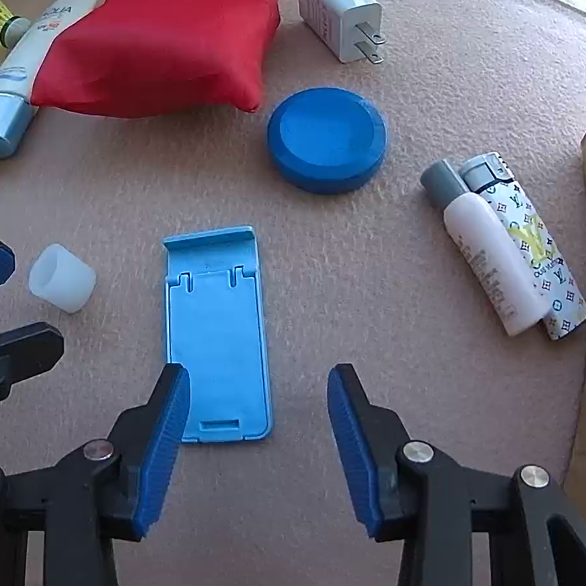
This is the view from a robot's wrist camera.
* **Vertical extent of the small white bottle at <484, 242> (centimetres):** 2
